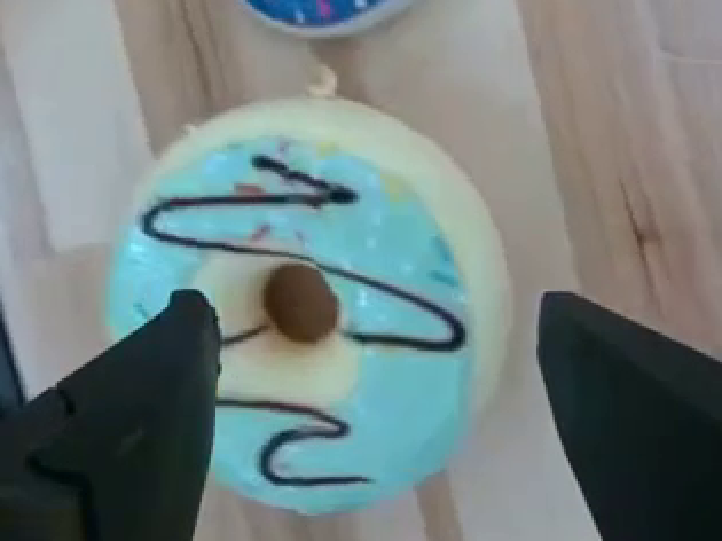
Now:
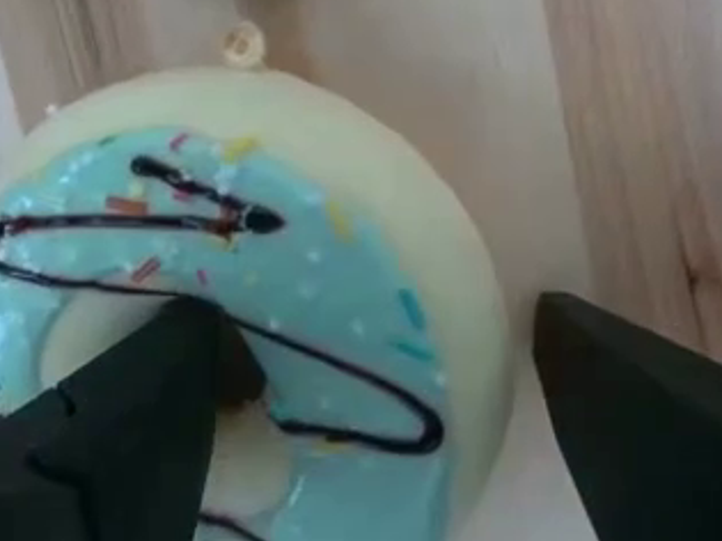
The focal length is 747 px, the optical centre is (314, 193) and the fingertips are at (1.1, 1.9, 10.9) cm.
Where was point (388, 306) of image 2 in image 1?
[426, 249]
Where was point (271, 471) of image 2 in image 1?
[345, 371]
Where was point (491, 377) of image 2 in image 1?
[497, 297]
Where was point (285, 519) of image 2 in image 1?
[355, 404]
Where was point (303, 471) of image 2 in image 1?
[367, 369]
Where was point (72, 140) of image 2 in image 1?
[209, 146]
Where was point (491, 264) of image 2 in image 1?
[495, 226]
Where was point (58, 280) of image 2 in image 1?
[197, 243]
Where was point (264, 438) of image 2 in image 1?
[339, 349]
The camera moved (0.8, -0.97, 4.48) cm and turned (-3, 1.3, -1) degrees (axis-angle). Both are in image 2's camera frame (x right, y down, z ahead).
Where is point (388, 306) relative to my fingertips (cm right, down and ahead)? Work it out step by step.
Match in image 1: (426, 249)
Lens distortion: small
Corrected for the turn = (426, 249) rotated by (3, -1.3, 1) degrees = (408, 211)
Disparity in y = 211 - 306 = -95 px
Pixels from centre = 211 - 193 = 18 px
Depth = (focal length × move down - pixels from centre × move ahead) / disparity = (747 × (-0.97) - 18 × 4.48) / (-95) = (-724.59 - 80.64) / (-95) = -805.23 / (-95) = 8.5 cm
Right of the camera = (x - centre x) × depth / focal length = (388 - 314) × 8.5 / 747 = 0.8 cm
Down from the camera = (y - centre y) × depth / focal length = (306 - 193) × 8.5 / 747 = 1.3 cm
From the fingertips = (right, down, depth) - fingertips = (0.8, 1.3, 8.5) - (1.1, 1.9, 10.9) = (-0.3, -0.6, -2.4) cm
Between the fingers? maybe
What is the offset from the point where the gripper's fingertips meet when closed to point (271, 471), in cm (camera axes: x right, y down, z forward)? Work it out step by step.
Match in image 1: (345, 371)
Lens distortion: small
Corrected for the turn = (345, 371) rotated by (3, -1.3, 1) degrees = (325, 330)
Disparity in y = 330 - 471 = -141 px
Pixels from centre = 330 - 193 = 137 px
Depth = (focal length × move down - pixels from centre × move ahead) / disparity = (747 × (-0.97) - 137 × 4.48) / (-141) = (-724.59 - 613.76) / (-141) = -1338.35 / (-141) = 9.5 cm
Right of the camera = (x - centre x) × depth / focal length = (271 - 314) × 9.5 / 747 = -0.5 cm
Down from the camera = (y - centre y) × depth / focal length = (471 - 193) × 9.5 / 747 = 3.5 cm
From the fingertips = (right, down, depth) - fingertips = (-0.5, 3.5, 9.5) - (1.1, 1.9, 10.9) = (-1.6, 1.6, -1.4) cm
Between the fingers? maybe
